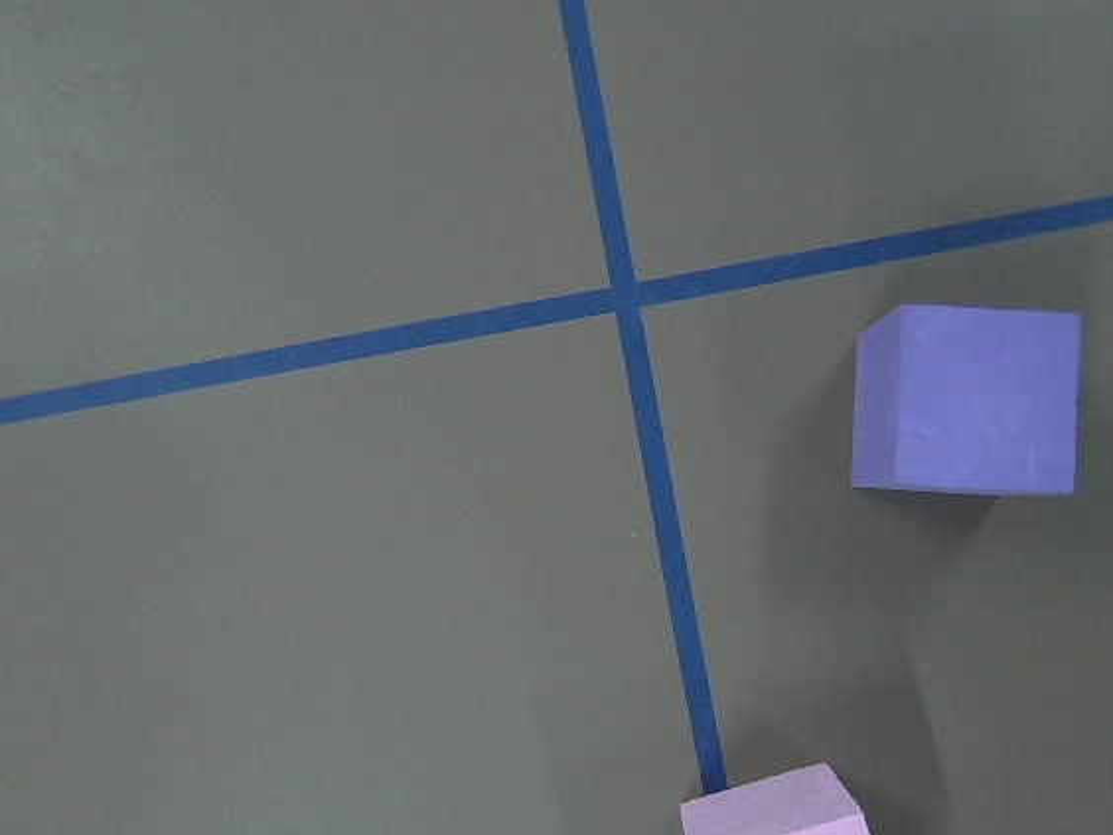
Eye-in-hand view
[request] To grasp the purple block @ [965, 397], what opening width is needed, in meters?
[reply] 0.08 meters
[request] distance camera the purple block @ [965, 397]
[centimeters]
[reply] 30 centimeters
